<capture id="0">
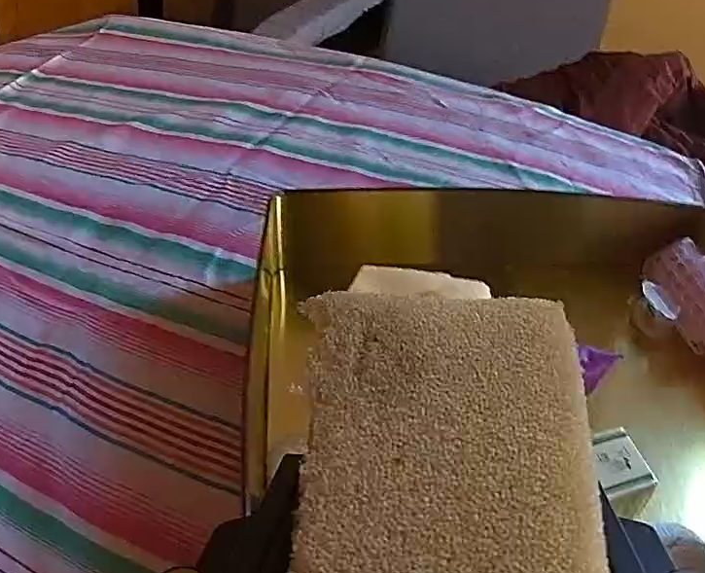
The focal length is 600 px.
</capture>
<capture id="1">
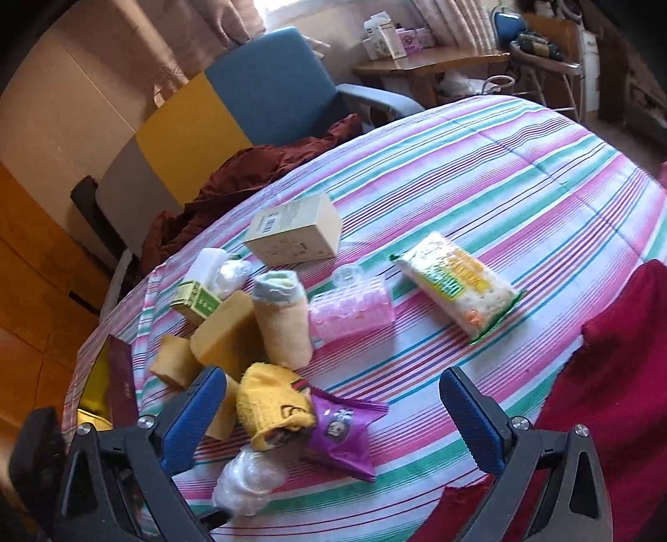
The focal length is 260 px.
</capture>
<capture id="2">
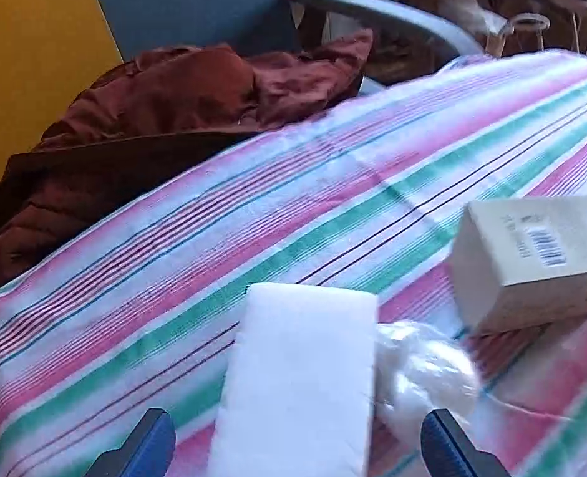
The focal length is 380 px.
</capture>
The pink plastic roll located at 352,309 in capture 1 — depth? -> Looks like 18.8 centimeters.
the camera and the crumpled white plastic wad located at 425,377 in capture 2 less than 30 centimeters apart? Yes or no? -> Yes.
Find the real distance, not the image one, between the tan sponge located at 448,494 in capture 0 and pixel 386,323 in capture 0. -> I'd say 3.4 centimeters.
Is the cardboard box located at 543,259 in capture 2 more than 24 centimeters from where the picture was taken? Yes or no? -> No.
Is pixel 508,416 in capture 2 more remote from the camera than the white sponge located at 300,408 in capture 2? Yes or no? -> Yes.
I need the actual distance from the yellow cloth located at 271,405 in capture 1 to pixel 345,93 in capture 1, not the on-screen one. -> It comes to 92.6 centimeters.
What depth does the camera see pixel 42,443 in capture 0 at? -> About 24.1 centimeters from the camera.
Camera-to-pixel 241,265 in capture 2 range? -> About 22.2 centimeters from the camera.
